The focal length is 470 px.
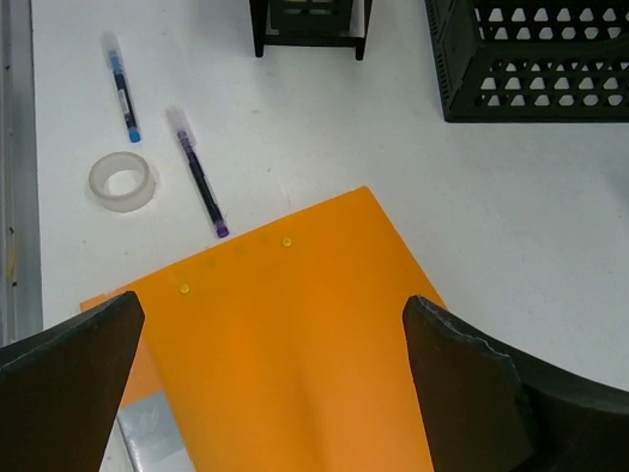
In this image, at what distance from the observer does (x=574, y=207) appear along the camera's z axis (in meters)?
0.410

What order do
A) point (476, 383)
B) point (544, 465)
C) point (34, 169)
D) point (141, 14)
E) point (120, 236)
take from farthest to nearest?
1. point (141, 14)
2. point (34, 169)
3. point (120, 236)
4. point (476, 383)
5. point (544, 465)

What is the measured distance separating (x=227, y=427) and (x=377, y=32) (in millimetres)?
406

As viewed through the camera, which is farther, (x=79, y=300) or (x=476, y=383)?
(x=79, y=300)

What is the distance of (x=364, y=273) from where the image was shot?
370 mm

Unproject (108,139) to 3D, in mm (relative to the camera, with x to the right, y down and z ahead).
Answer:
(-189, -88, 424)

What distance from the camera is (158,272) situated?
1.163 feet

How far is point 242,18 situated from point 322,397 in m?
0.392

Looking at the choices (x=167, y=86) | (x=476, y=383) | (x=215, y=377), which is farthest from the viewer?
(x=167, y=86)

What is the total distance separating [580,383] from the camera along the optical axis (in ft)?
0.274

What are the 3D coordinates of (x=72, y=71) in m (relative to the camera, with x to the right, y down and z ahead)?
(-0.241, -0.164, 0.459)

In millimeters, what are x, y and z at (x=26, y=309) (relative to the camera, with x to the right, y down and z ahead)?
(-231, 59, 361)

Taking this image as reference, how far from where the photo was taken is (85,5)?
50.1 cm

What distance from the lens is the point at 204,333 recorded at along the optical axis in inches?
13.22

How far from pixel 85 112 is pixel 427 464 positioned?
41.8 cm

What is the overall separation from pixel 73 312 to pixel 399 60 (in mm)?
380

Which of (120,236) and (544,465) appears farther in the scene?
(120,236)

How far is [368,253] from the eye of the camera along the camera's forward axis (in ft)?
1.242

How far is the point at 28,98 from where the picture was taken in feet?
1.483

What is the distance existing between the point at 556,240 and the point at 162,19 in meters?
0.440

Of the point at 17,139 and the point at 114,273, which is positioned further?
the point at 17,139

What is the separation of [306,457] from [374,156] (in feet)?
0.840

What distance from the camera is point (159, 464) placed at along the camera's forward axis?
29.3 centimetres
